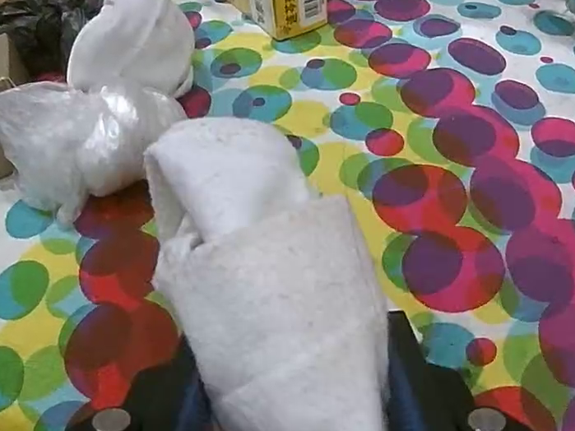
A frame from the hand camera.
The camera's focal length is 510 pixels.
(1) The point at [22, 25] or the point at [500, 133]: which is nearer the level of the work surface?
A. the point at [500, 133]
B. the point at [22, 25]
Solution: A
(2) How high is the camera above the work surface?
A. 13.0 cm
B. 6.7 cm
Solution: A
